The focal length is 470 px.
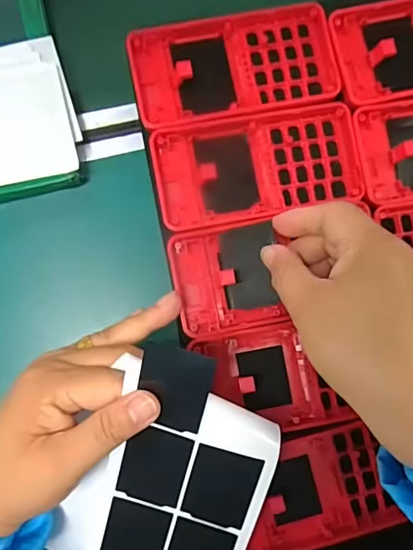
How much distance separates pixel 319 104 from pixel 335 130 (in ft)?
0.061

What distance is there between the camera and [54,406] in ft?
0.735

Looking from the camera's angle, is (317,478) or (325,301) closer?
(325,301)

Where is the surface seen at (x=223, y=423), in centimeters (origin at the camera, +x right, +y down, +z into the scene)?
(0.9, 7.6, 23.7)

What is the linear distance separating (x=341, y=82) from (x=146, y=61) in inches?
4.75

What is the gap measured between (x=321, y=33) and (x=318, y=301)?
18.6 cm

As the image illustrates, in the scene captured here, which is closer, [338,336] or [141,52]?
[338,336]

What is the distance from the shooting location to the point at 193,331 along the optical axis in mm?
272

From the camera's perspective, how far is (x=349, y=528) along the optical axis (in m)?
0.262

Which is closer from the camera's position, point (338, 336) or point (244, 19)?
point (338, 336)

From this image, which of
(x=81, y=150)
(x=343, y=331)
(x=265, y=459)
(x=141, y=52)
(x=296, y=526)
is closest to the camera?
(x=343, y=331)

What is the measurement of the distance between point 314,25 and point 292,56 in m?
0.023

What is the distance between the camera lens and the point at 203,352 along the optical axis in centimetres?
27.1

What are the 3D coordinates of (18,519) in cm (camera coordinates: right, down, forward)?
(-9.2, 11.9, 22.9)

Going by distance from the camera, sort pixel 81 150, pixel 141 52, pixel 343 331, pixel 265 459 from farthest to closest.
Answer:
pixel 81 150
pixel 141 52
pixel 265 459
pixel 343 331

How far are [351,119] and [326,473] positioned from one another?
8.43 inches

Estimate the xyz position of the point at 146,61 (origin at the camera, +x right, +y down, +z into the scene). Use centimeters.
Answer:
(-3.7, -13.1, 30.3)

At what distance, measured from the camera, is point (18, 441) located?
0.219m

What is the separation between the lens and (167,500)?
24.9 cm

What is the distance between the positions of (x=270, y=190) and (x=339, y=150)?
52 mm

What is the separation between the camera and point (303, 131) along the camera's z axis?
29.9cm

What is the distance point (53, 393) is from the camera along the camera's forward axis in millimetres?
227

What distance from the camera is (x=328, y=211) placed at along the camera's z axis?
0.233m
